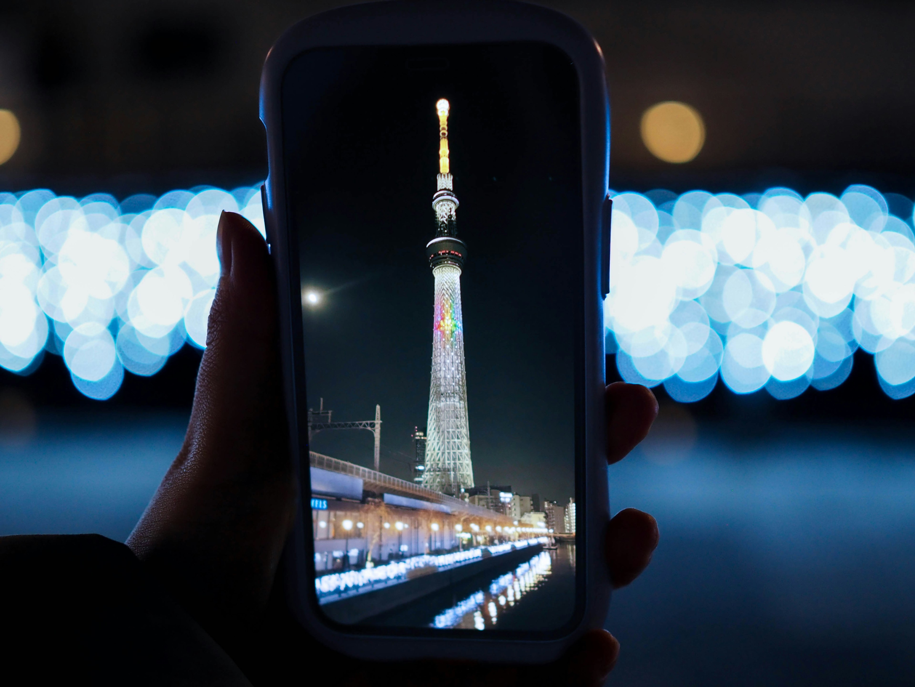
The phone screen near (x=442, y=332): how wide?
Maybe 6.5 centimetres.
Could you tell me how long the phone screen near (x=442, y=332) is in the real world?
Best guess, 13.8 centimetres.
How far is the phone screen near (x=442, y=332) from where the picture was taken?
Maybe 15.9 centimetres.
